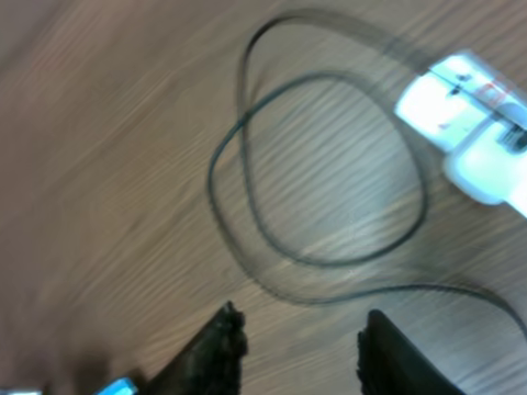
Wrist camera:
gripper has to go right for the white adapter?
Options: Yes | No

Yes

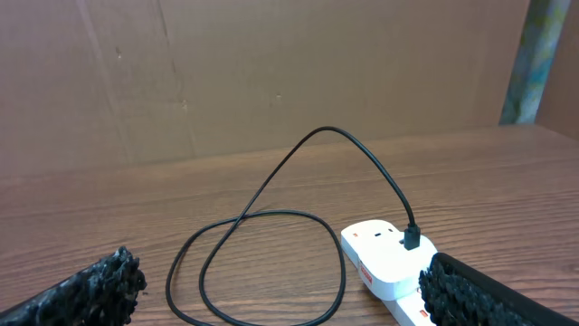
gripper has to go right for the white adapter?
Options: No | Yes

Yes

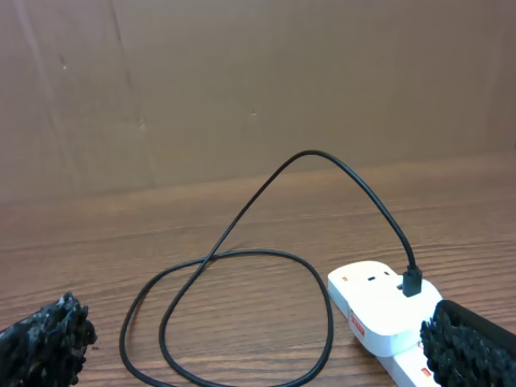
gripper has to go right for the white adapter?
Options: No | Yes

Yes

